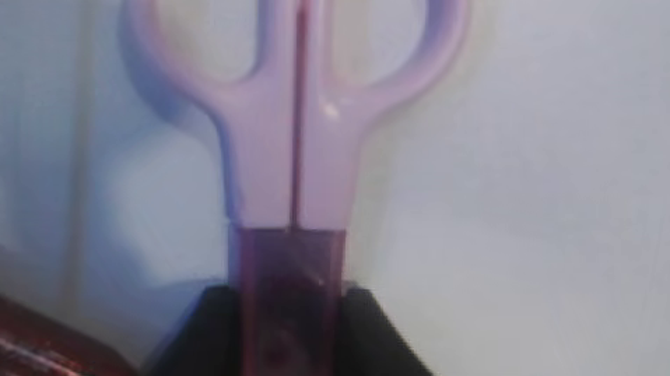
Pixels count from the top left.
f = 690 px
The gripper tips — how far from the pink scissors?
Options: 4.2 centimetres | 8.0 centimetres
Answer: 4.2 centimetres
